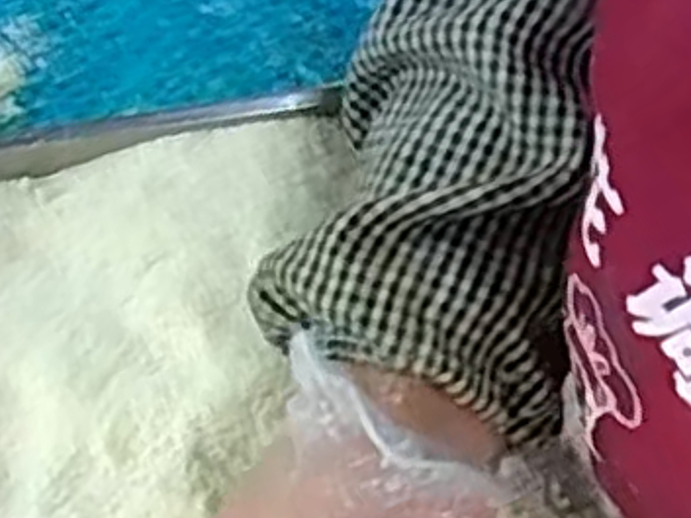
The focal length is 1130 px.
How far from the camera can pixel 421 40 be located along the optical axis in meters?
0.34

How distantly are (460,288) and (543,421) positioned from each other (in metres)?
0.05

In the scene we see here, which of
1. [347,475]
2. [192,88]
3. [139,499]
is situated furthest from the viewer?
[192,88]

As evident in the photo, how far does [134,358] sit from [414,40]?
0.19m

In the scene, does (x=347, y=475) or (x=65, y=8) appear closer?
(x=347, y=475)

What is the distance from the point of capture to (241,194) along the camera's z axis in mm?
491

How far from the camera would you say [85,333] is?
1.506 feet

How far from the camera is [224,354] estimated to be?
44.4 cm

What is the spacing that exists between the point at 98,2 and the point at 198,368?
279 mm

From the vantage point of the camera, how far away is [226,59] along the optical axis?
0.61 m

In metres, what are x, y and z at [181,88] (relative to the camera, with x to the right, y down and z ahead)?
(-0.089, -0.092, 0.601)

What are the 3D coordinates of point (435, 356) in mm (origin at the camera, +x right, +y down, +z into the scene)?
(24, 26, 309)

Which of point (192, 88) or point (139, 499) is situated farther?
point (192, 88)

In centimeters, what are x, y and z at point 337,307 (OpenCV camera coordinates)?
(-0.2, 1.3, 31.0)

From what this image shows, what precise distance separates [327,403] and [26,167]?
24.7 cm

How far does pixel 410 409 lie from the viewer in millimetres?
322

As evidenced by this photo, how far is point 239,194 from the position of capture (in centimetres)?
49.1

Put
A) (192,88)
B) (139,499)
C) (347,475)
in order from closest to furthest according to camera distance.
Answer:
(347,475) → (139,499) → (192,88)

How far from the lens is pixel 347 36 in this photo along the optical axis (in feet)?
2.08

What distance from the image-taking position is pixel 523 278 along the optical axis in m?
0.32

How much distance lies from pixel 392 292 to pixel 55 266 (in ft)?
0.73

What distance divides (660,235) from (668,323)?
0.02 metres
